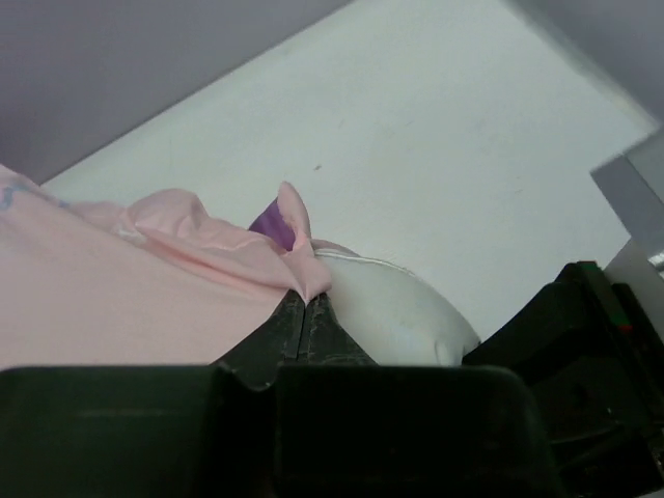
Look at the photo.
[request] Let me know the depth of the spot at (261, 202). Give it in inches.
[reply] Estimated at 22.0 inches.
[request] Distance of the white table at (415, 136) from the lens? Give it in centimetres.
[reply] Its depth is about 57.0 centimetres.
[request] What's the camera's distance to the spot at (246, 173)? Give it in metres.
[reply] 0.575 metres.
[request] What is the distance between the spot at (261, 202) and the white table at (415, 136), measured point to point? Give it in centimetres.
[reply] The distance is about 23.4 centimetres.
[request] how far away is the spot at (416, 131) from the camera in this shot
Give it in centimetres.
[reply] Looks like 57.2 centimetres.
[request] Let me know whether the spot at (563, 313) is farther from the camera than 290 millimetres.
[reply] no
